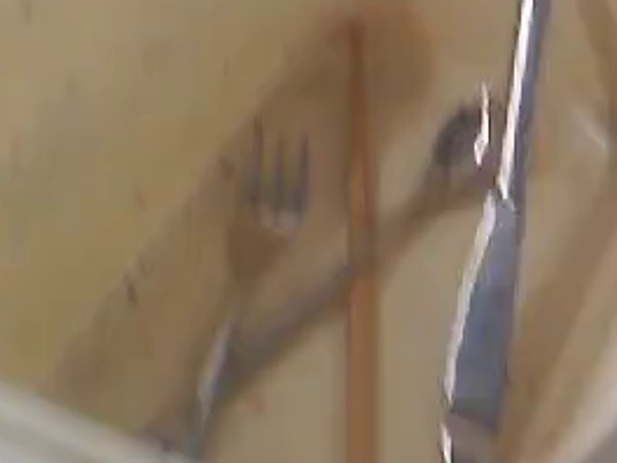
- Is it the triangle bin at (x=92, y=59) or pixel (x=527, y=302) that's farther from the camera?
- pixel (x=527, y=302)
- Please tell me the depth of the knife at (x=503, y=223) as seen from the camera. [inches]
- around 15.9 in
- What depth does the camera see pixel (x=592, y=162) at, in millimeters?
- around 418 mm
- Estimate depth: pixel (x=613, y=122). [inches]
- around 16.3 in
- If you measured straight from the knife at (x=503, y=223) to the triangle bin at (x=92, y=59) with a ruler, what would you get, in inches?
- around 6.3 in
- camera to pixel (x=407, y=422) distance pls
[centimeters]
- around 35.9 cm
